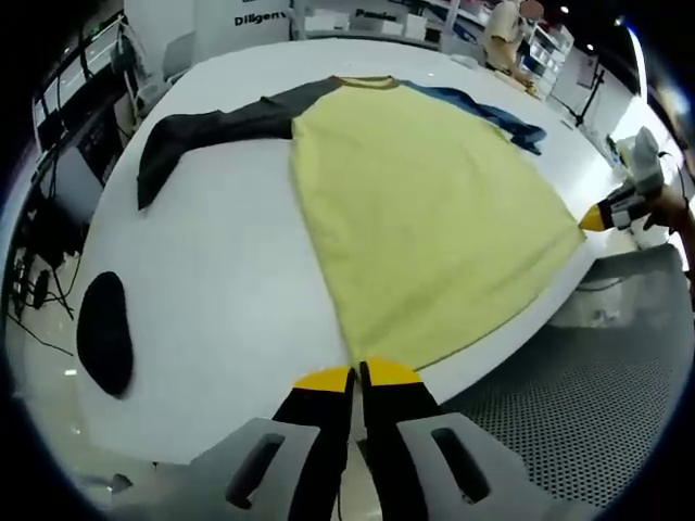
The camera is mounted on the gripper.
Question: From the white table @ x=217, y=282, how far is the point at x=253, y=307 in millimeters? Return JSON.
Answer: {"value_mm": 34}

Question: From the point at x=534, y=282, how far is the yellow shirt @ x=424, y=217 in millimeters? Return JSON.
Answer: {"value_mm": 126}

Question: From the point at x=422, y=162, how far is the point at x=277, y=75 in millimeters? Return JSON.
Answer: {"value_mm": 375}

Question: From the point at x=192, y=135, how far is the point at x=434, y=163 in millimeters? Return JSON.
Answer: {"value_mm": 285}

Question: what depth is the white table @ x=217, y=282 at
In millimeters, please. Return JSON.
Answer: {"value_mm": 141}

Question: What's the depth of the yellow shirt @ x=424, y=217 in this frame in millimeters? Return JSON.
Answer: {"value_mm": 180}

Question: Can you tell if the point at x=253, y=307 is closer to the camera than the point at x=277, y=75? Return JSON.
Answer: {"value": true}

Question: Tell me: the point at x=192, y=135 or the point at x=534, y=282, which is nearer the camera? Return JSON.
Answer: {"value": "point at x=534, y=282"}

